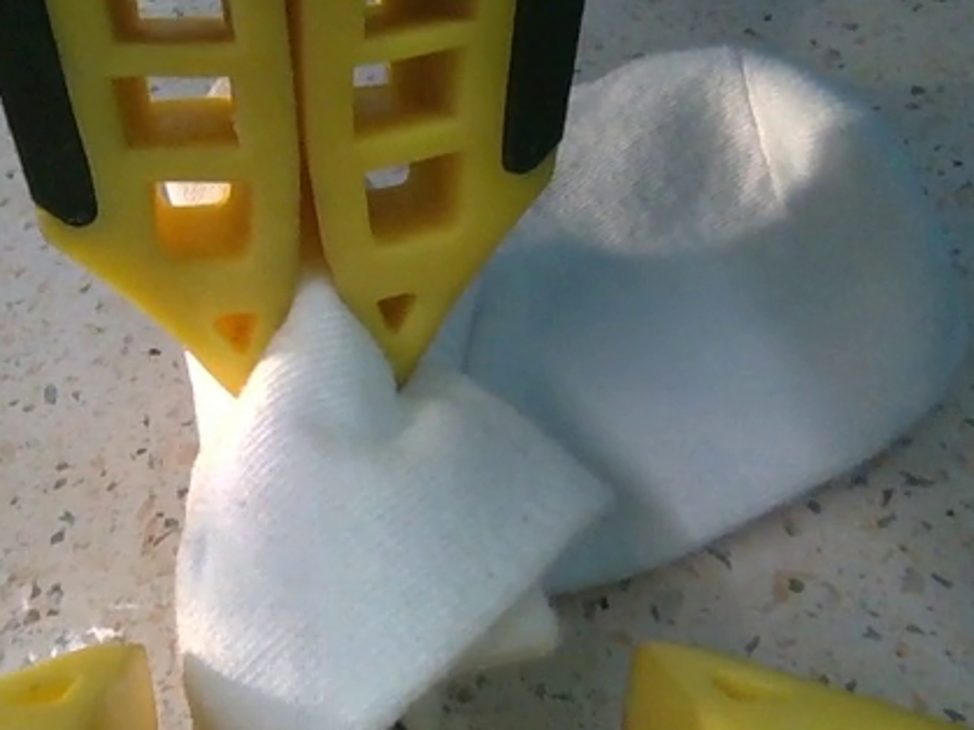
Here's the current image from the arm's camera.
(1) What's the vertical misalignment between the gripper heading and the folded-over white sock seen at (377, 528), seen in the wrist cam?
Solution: It's 1.7 cm up.
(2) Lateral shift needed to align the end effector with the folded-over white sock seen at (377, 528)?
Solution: 0.1 cm left.
